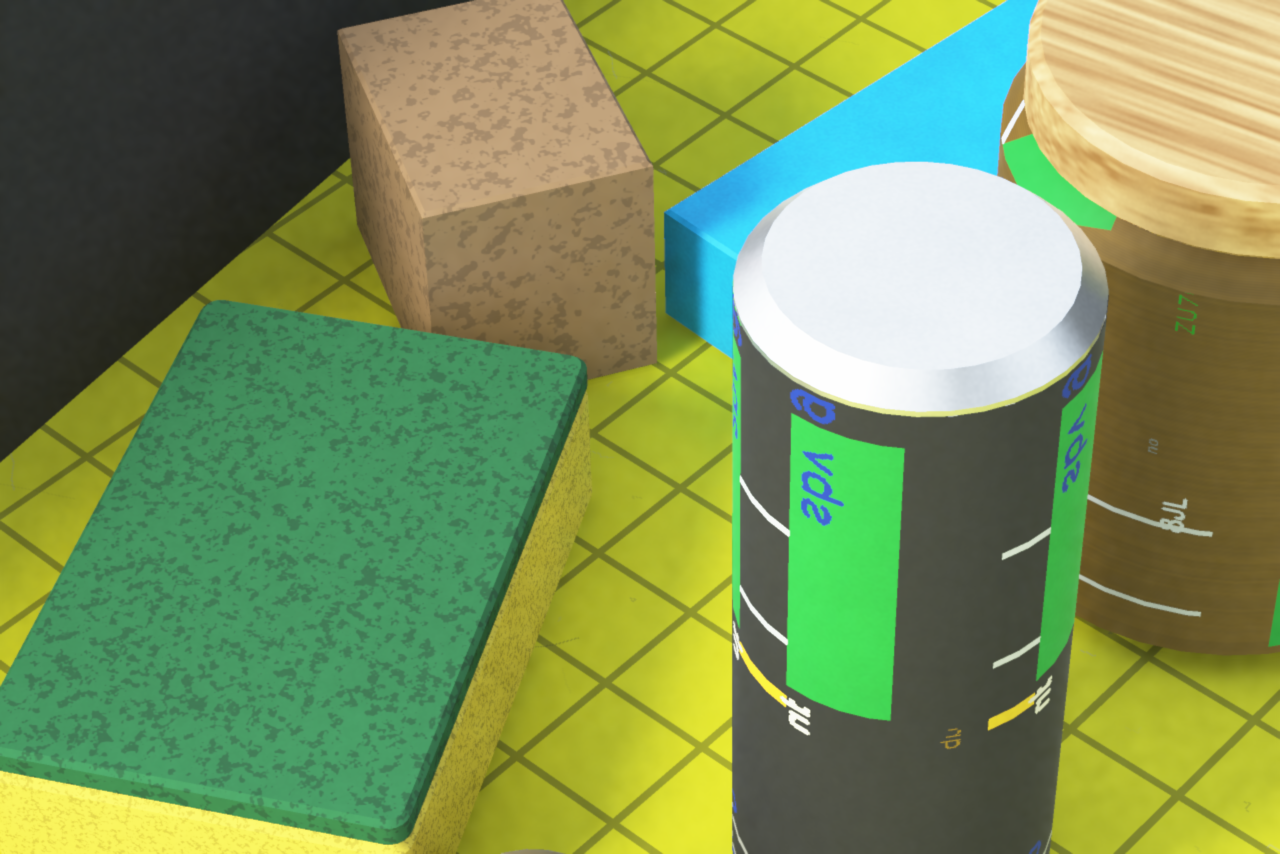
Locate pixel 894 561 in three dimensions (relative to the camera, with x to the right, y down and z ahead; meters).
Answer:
(0.036, 0.019, 0.462)

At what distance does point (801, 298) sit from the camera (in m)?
0.453

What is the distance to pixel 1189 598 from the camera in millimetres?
567

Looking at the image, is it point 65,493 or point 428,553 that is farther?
point 65,493

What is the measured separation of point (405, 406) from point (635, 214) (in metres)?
0.063

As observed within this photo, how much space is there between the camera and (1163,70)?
1.743ft

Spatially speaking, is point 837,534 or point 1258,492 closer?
point 837,534

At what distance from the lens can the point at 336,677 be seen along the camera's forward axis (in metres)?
0.537

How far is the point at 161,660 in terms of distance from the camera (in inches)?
21.28

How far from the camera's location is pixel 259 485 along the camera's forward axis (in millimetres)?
570

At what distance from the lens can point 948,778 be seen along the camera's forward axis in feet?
1.624

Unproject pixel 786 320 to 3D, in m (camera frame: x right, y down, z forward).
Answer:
(0.020, -0.015, 0.450)

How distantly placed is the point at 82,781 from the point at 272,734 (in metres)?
0.031

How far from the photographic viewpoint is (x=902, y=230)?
1.520 ft

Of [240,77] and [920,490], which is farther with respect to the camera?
[240,77]

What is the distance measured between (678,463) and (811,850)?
12.6cm

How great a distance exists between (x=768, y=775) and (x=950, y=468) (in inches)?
3.19

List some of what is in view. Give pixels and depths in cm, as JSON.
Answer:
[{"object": "box", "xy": [502, 182], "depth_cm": 60.4}]
